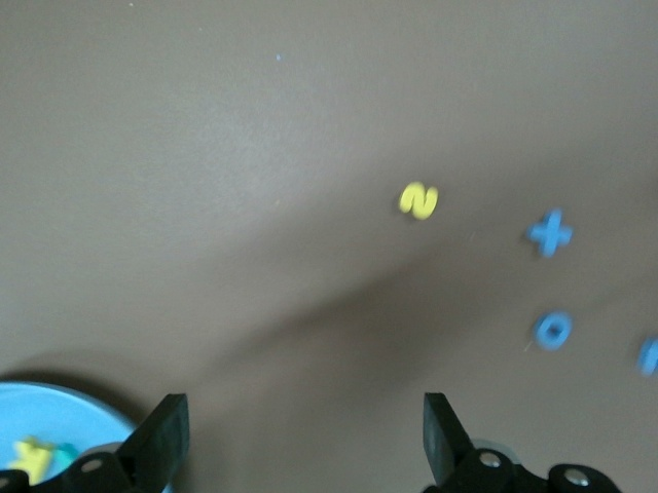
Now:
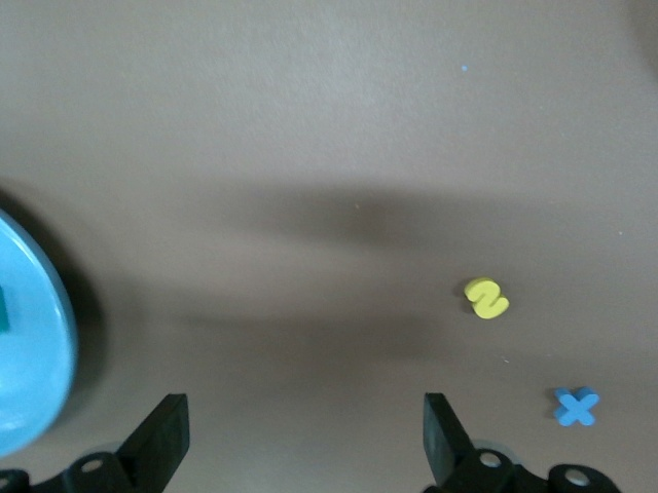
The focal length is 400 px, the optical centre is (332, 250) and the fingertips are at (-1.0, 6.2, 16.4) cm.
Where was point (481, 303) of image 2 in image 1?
[416, 207]
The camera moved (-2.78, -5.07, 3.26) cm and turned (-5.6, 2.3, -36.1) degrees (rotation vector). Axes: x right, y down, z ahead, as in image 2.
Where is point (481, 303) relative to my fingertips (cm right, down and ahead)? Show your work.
Match in image 1: (416, 207)
Lens distortion: small
With the camera's turn undone = (416, 207) rotated by (5.6, -2.3, 36.1) degrees = (422, 223)
Disparity in y = 223 - 303 = -80 px
Pixels from centre = 223 - 250 = -27 px
Depth = (focal length * move down - pixels from centre * move ahead) / disparity = (400 * (-5.07) - (-27) * 3.26) / (-80) = (-2028 - (-88.02)) / (-80) = -1939.98 / (-80) = 24.2 cm
Right of the camera = (x - centre x) * depth / focal length = (481 - 332) * 24.2 / 400 = 9.0 cm
Down from the camera = (y - centre y) * depth / focal length = (303 - 250) * 24.2 / 400 = 3.2 cm
Offset = (right, down, depth) - fingertips = (9.0, 3.2, 24.2) - (-1.0, 6.2, 16.4) = (10.0, -3.0, 7.8) cm
Would closing now pinch that exact spot? no
